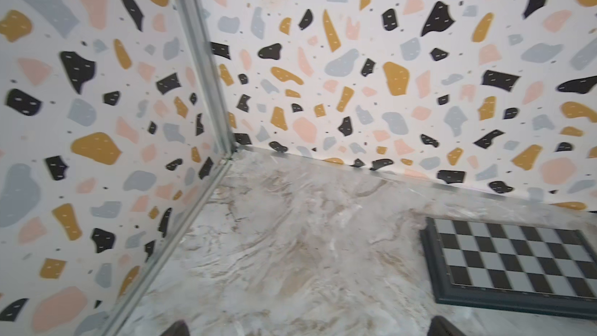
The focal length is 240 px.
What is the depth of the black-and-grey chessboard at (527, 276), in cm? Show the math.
Physical size ≈ 13.2 cm
Opposite edges: (524, 311), (533, 226)
Apparent size = √((533 − 524)² + (311 − 226)²) = 85 px
Distance = focal length × physical size ÷ apparent size = 240 × 13.2 ÷ 85 = 37.3 cm
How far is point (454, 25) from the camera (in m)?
0.358
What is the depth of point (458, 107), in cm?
43.3
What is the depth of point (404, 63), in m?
0.408
